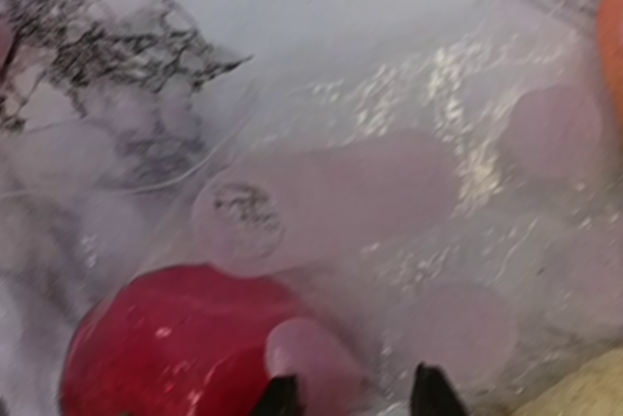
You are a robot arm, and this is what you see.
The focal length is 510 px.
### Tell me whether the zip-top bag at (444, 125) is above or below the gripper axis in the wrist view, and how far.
up by 2.1 centimetres

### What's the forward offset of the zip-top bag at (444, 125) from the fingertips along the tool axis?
~7.9 centimetres

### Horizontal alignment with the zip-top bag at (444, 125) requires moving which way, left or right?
right

